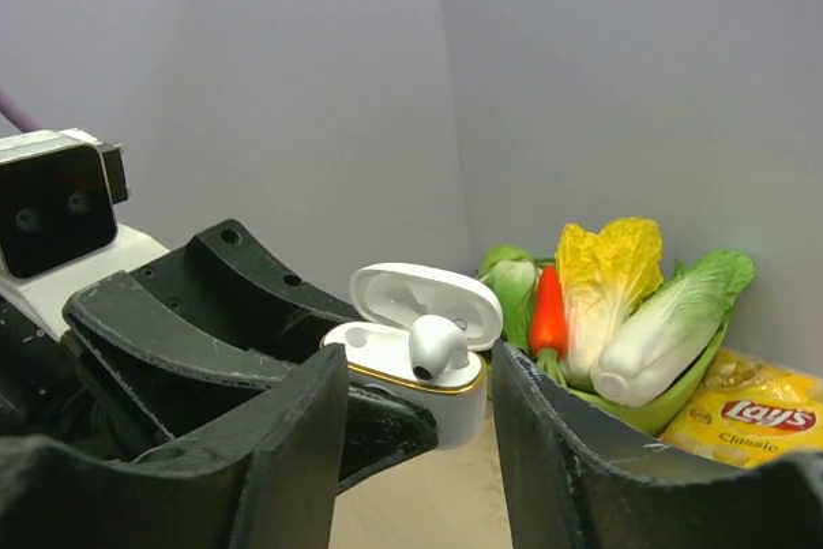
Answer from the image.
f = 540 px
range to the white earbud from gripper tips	7 mm
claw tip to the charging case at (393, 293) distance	28 mm
